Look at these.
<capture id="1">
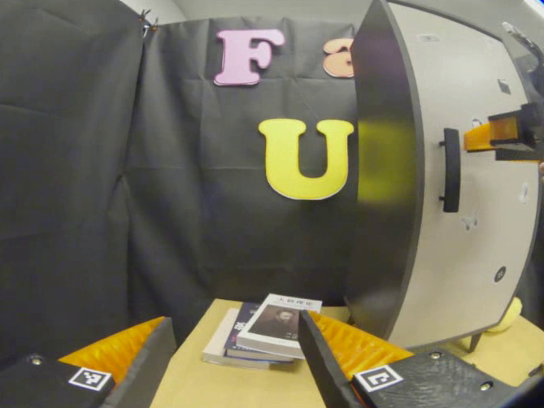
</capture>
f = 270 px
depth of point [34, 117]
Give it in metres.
0.48
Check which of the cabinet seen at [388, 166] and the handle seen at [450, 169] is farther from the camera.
cabinet
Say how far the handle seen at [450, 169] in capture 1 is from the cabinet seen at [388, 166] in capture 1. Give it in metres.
0.18
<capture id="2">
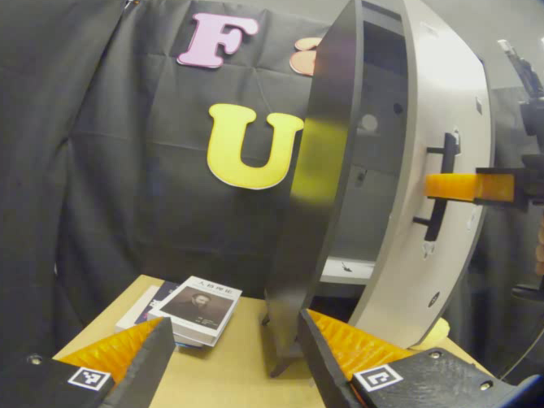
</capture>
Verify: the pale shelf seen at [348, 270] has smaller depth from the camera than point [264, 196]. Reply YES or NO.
YES
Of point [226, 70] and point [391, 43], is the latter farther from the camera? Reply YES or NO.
NO
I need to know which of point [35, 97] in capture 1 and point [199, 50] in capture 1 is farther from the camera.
point [199, 50] in capture 1
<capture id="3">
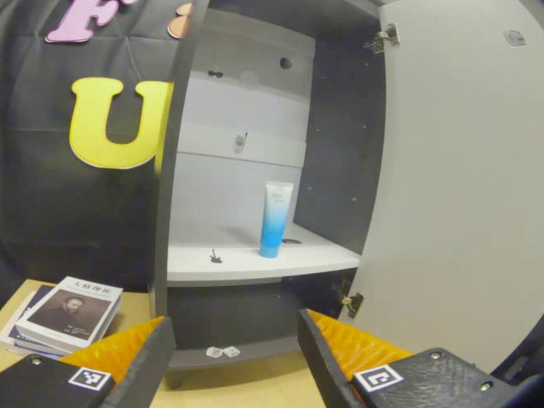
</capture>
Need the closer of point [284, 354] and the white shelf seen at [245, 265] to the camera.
white shelf seen at [245, 265]
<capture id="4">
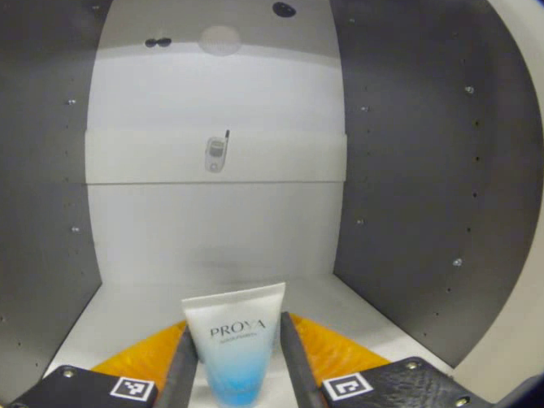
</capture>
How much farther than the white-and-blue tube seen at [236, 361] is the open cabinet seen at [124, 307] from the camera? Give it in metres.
0.17
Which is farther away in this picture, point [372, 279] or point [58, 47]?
point [372, 279]
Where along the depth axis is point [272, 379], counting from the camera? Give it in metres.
0.20
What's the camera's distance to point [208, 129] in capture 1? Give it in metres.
0.97
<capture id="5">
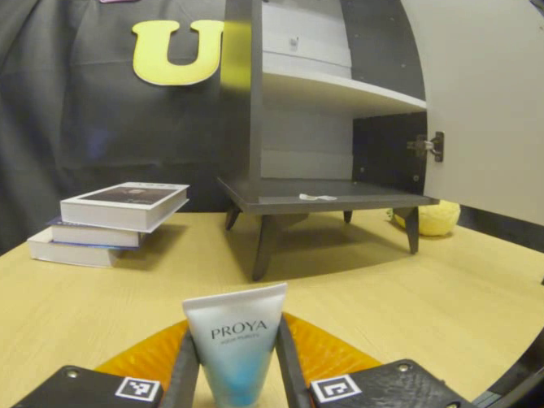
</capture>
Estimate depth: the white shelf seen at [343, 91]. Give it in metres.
0.38
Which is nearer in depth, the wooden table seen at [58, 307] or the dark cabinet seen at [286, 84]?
wooden table
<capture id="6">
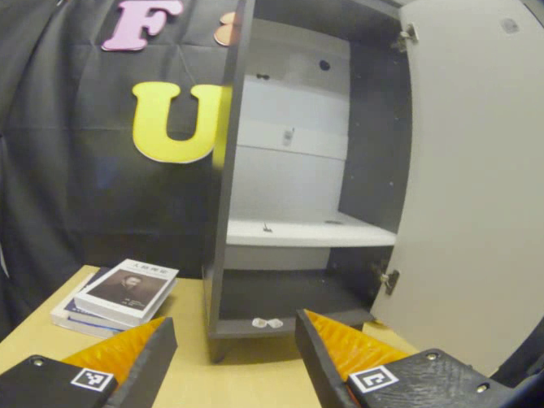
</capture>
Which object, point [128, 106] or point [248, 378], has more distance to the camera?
point [128, 106]
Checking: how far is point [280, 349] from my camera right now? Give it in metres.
0.55
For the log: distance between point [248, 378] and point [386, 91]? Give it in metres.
0.82
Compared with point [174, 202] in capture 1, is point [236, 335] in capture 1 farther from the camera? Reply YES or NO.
NO
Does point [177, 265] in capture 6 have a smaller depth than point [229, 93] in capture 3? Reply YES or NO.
NO
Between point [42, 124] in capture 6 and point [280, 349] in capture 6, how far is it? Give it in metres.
1.11
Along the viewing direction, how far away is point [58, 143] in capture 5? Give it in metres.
0.59
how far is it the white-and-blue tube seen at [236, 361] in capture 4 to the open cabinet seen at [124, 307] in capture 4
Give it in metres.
0.25
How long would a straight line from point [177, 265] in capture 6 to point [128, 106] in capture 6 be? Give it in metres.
0.67
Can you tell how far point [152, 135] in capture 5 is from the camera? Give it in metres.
0.71
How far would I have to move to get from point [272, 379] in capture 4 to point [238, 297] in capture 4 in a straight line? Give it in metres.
0.16
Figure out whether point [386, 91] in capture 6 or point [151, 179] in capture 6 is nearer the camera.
point [386, 91] in capture 6
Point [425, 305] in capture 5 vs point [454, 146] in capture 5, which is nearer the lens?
point [425, 305] in capture 5
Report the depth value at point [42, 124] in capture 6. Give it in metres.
0.61
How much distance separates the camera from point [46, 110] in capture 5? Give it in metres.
0.55
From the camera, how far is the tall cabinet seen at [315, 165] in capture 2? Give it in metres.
0.58
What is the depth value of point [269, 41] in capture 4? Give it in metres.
0.34
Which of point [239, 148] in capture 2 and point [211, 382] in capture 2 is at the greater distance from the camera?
point [239, 148] in capture 2
